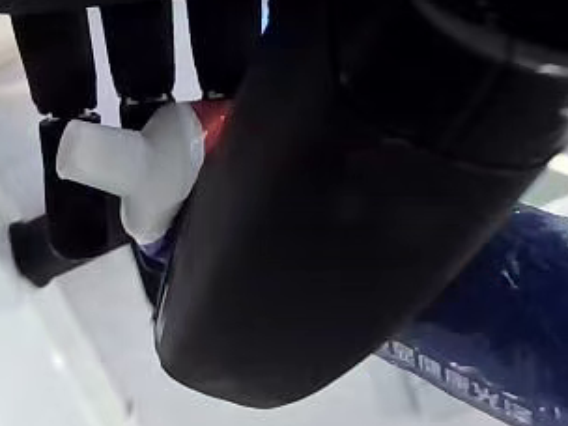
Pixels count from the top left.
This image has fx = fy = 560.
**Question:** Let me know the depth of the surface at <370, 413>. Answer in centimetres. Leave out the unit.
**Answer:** 70.1

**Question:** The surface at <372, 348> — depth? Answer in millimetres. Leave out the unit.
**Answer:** 72

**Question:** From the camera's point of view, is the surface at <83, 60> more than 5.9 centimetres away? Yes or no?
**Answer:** yes

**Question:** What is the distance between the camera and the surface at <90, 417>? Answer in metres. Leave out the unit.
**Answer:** 0.496

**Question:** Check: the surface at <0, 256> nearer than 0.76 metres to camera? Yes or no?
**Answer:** yes

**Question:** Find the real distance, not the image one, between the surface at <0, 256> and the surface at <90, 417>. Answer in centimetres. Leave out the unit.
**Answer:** 16.9

